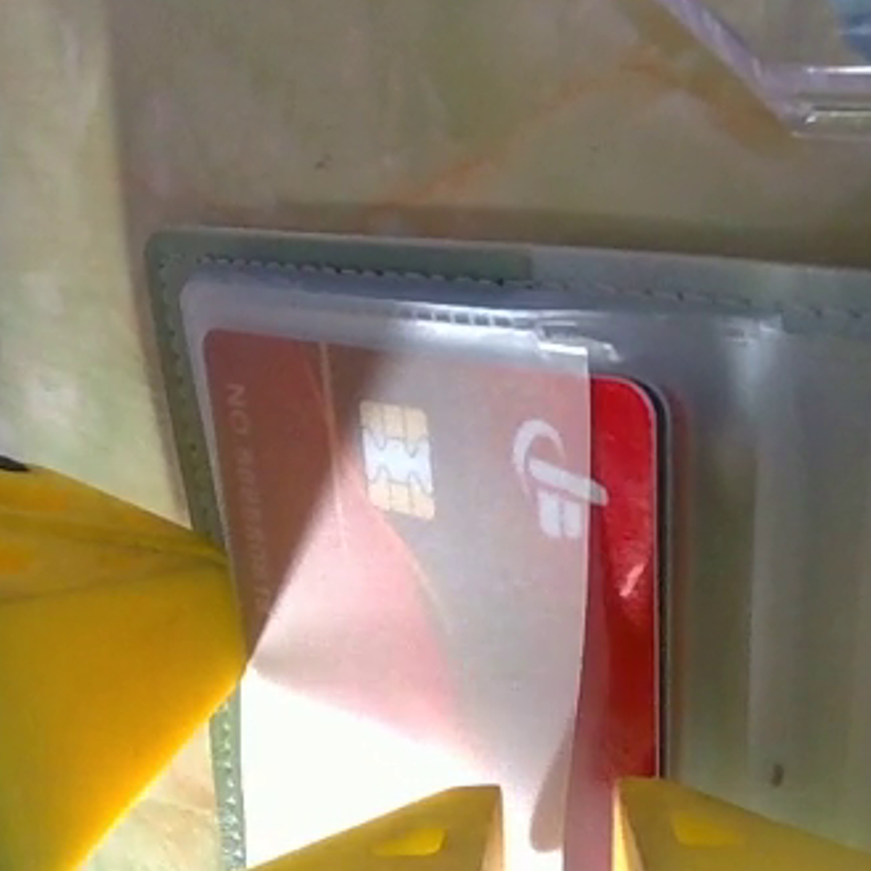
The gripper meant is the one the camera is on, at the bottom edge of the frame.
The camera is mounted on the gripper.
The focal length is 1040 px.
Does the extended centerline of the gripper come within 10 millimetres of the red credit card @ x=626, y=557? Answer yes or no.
no
